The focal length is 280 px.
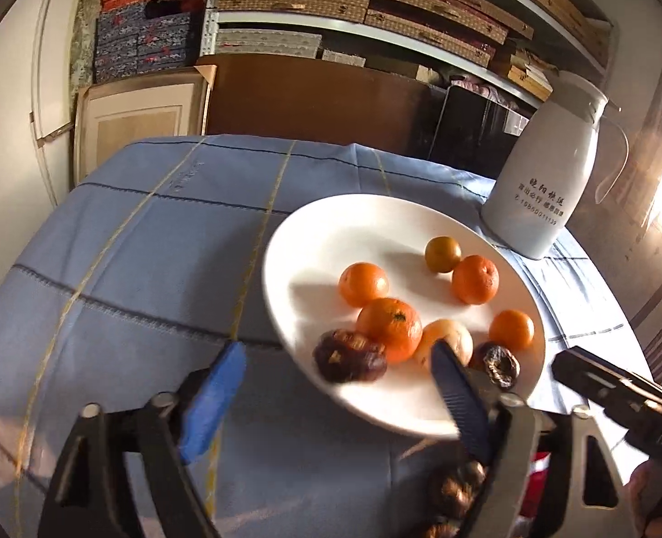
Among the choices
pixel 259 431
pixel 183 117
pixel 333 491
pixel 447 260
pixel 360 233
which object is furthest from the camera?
pixel 183 117

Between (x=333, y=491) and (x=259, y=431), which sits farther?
(x=259, y=431)

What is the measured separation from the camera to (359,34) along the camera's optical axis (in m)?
0.753

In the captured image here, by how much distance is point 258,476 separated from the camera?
12.5 centimetres

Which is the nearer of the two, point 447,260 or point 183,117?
point 447,260

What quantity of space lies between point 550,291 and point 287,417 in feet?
1.239

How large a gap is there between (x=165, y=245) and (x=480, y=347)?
29.0 centimetres

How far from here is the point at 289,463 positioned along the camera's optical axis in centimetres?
13.4

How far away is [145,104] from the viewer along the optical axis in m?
0.752

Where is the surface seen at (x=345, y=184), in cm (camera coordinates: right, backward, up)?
(2.0, -38.7, 12.0)

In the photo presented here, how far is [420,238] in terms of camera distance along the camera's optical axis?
0.304 m

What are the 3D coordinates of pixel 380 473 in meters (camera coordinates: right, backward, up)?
(0.030, -0.137, -0.126)

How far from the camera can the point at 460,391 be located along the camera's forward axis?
0.271ft

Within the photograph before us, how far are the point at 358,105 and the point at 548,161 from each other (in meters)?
0.817

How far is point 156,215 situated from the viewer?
0.867 feet

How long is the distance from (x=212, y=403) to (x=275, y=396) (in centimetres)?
9.1

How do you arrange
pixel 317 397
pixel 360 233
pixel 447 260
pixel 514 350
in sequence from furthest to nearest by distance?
pixel 360 233 → pixel 447 260 → pixel 514 350 → pixel 317 397

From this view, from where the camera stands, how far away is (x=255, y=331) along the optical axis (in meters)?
0.197

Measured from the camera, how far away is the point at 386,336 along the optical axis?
6.52 inches

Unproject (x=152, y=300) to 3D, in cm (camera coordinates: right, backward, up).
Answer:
(-14.4, -19.2, -2.5)

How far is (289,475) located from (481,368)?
149 millimetres

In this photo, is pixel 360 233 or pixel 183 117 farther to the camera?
pixel 183 117

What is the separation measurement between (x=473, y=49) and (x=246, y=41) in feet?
2.911
